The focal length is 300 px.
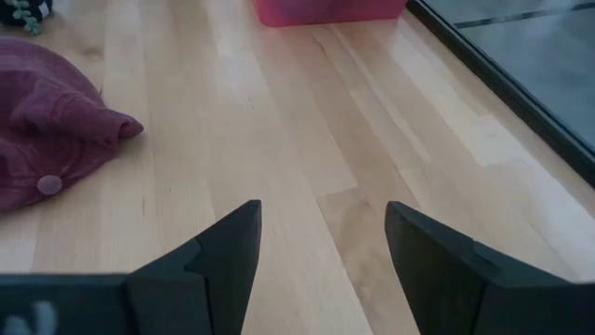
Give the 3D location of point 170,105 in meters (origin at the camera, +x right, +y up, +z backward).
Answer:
(-0.143, 0.072, -0.344)

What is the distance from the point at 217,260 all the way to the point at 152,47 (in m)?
0.420

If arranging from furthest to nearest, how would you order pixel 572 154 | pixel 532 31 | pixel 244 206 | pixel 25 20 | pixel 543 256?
pixel 532 31
pixel 25 20
pixel 572 154
pixel 543 256
pixel 244 206

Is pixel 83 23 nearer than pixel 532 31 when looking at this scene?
Yes

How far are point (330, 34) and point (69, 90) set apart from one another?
0.338 metres

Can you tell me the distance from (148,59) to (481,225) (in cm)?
42.6

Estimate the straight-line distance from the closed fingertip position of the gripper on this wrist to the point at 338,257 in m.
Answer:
0.159

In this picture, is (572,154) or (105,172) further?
(572,154)

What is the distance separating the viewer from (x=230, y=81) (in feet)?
1.229

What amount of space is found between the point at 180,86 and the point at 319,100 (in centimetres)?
16.8

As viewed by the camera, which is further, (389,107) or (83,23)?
(83,23)

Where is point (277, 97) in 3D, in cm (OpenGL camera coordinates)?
(-2.3, 8.6, -36.5)

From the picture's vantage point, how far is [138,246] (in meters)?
0.249

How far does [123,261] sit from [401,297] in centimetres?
22.4

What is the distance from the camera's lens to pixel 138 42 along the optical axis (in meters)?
0.407

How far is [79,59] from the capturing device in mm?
377

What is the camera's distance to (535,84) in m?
1.684

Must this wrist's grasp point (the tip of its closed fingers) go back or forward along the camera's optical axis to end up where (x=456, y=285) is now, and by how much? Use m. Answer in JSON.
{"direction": "back", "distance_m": 0.042}

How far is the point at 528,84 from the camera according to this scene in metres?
1.679

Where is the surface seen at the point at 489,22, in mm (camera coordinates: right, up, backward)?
(1327, 1001, -2059)

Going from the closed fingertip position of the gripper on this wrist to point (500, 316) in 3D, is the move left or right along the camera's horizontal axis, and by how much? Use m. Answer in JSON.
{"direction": "right", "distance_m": 0.027}

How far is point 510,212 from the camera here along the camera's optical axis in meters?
0.292

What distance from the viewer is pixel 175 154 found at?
305 mm

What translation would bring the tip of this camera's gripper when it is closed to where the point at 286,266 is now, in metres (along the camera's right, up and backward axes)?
(-0.018, -0.062, -0.140)

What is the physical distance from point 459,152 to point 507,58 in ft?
6.416

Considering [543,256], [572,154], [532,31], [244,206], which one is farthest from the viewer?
[532,31]

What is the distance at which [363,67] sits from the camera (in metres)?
0.409
